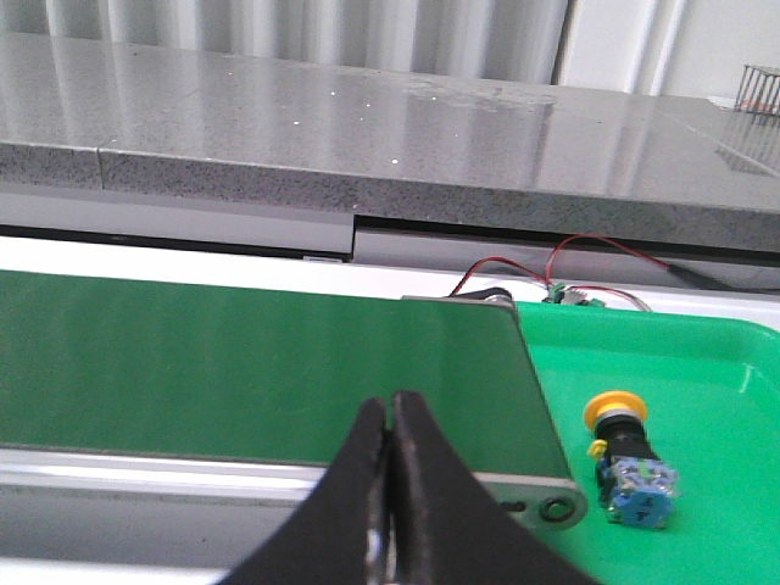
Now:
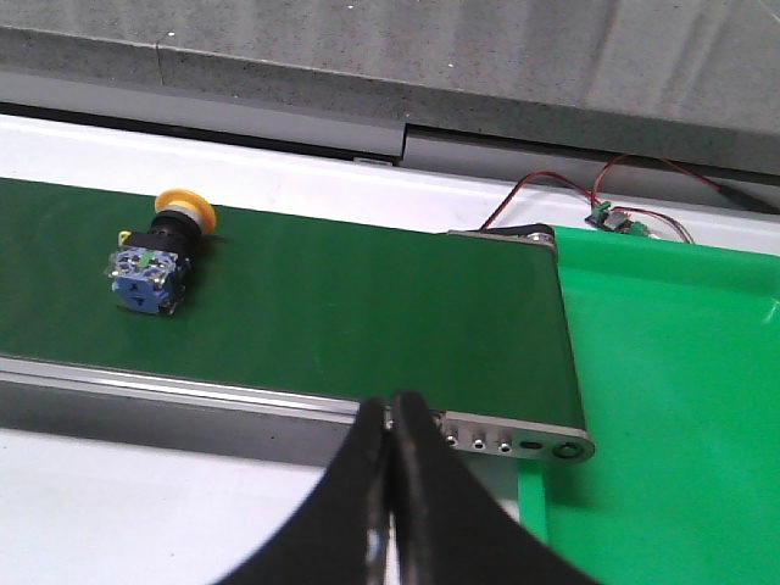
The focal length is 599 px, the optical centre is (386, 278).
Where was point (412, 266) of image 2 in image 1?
[365, 330]
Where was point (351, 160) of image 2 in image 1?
[301, 258]
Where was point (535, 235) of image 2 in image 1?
[493, 298]
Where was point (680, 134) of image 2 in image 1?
[622, 212]
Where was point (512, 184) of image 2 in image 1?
[464, 271]
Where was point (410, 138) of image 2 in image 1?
[359, 233]
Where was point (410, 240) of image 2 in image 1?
[361, 307]
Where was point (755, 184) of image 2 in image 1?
[702, 261]
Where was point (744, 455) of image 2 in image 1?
[753, 521]
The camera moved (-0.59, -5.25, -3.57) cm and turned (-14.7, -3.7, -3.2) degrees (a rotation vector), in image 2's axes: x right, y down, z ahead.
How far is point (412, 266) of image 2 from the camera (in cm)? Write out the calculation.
Same point in image 1: (365, 330)
Lens distortion: small
Corrected for the turn = (365, 330) rotated by (14.7, 3.7, 3.2) degrees = (405, 175)
Disparity in y = 175 - 266 = -91 px
Pixels from centre = 175 - 278 = -103 px
Depth = (focal length * move down - pixels from centre * move ahead) / disparity = (599 * (-5.25) - (-103) * (-3.57)) / (-91) = (-3144.75 - 367.71) / (-91) = -3512.46 / (-91) = 38.6 cm
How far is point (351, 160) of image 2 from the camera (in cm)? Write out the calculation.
Same point in image 1: (301, 258)
Lens distortion: small
Corrected for the turn = (301, 258) rotated by (14.7, 3.7, 3.2) degrees = (343, 96)
Disparity in y = 96 - 160 = -64 px
Pixels from centre = 96 - 278 = -182 px
Depth = (focal length * move down - pixels from centre * move ahead) / disparity = (599 * (-5.25) - (-182) * (-3.57)) / (-64) = (-3144.75 - 649.74) / (-64) = -3794.49 / (-64) = 59.3 cm
